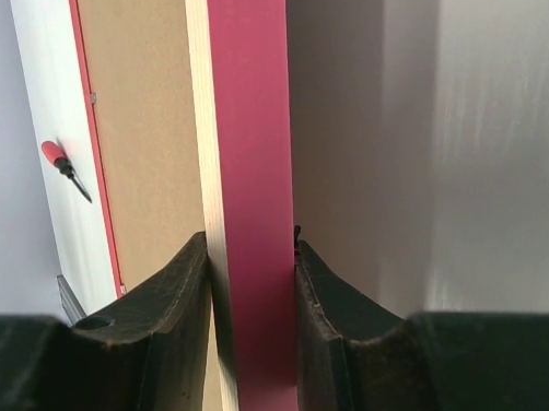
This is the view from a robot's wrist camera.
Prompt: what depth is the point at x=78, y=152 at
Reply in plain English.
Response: The camera is 50.9 cm from the point at x=78, y=152.

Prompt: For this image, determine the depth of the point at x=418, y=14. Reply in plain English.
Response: Estimated at 12.1 cm.

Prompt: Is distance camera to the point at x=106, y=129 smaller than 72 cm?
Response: Yep

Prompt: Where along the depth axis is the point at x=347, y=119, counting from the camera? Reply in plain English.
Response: Looks like 14.9 cm.

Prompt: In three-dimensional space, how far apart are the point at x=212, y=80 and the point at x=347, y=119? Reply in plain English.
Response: That's roughly 6.5 cm.

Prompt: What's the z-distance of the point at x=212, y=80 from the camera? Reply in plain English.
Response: 9.7 cm.

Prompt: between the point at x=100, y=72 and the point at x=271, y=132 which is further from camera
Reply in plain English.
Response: The point at x=100, y=72, it's more distant.

